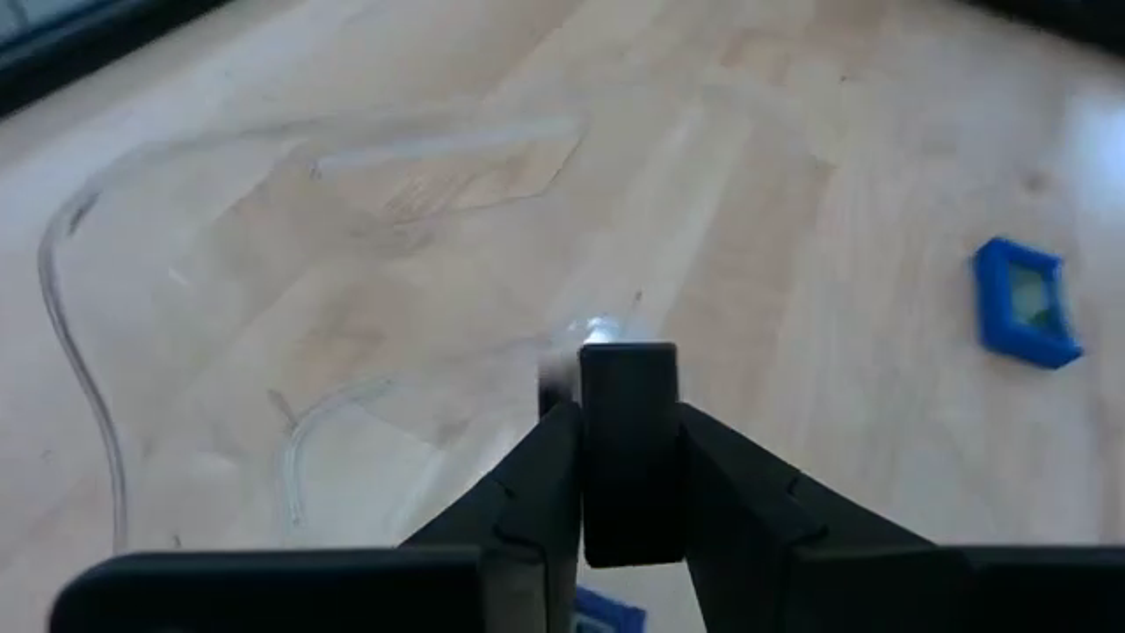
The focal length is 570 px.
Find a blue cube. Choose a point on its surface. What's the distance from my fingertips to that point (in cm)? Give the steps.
Where the fingertips would meet: pixel (620, 422), depth ≈ 11.0 cm
Blue cube: pixel (1025, 331), depth ≈ 25.4 cm
Ahead = object depth − fingertip depth = 25.4 − 11.0 = 14.4 cm
Right of the fingertips ≈ 19.6 cm
Down from the fingertips ≈ -1.5 cm
Distance = √(ahead² + right² + down²) = √(14.4² + 19.6² + (-1.5)²) = 24.4 cm
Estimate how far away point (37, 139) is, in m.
0.251
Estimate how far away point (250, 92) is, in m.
0.286
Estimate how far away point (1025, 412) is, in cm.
24.8
